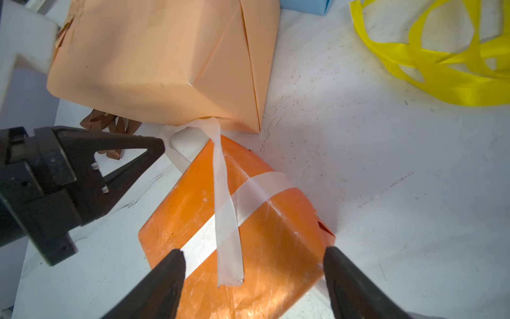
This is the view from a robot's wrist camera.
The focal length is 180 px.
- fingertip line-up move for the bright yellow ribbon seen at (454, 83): Right 0.167 m; up 0.072 m.
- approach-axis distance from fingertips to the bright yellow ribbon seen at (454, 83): 0.097 m.
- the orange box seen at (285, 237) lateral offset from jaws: Right 0.022 m.
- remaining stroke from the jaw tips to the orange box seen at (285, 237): 0.022 m.
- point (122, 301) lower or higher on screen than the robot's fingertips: Lower.
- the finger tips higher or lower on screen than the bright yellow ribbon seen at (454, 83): Lower.
